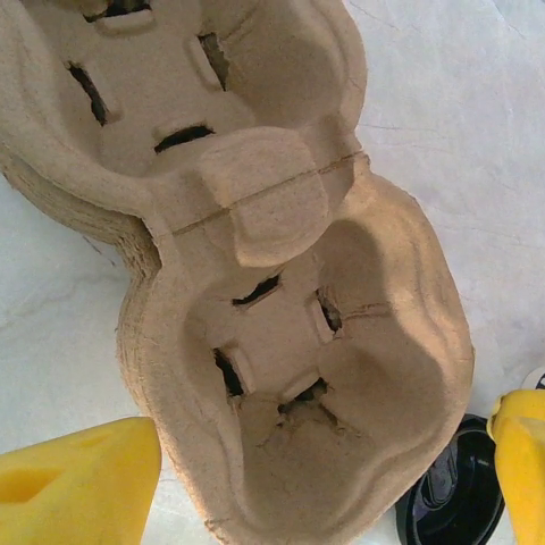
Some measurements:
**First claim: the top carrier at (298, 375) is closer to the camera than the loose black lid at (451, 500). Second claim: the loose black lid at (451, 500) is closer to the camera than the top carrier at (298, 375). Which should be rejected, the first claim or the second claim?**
The second claim

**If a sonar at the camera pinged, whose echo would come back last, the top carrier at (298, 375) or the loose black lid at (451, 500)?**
The loose black lid

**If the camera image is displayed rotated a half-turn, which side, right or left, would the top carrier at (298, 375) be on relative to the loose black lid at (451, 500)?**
Right

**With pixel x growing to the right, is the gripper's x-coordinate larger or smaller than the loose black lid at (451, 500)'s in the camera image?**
Smaller

